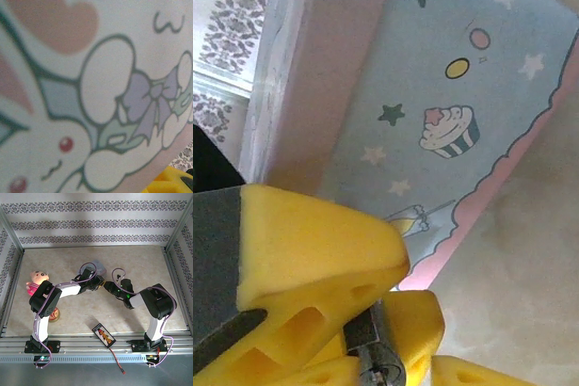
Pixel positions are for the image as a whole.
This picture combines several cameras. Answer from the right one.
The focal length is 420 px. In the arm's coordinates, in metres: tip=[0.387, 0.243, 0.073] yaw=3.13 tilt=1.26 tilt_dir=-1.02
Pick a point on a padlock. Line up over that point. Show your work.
Padlock: at (373, 355)
Going straight down, the gripper lands at: (394, 377)
Offset right in the image ~ -0.002 m
Offset up in the image ~ 0.005 m
Image right, in the arm's axes = (cos(yaw), sin(yaw)) = (cos(3.13), sin(3.13)) = (-1.000, 0.012)
Image up, in the arm's axes = (-sin(yaw), cos(yaw)) = (-0.012, -1.000)
Move = offset right * image right + offset up * image up = -0.002 * (-1.000, 0.012) + 0.005 * (-0.012, -1.000) = (0.002, -0.005) m
Goal = tip + move = (0.387, 0.243) + (0.002, -0.005) = (0.389, 0.238) m
Distance to move = sqrt(0.002**2 + (-0.005)**2) = 0.005 m
Lined up before moving (within 0.02 m)? 0.005 < 0.02, so yes
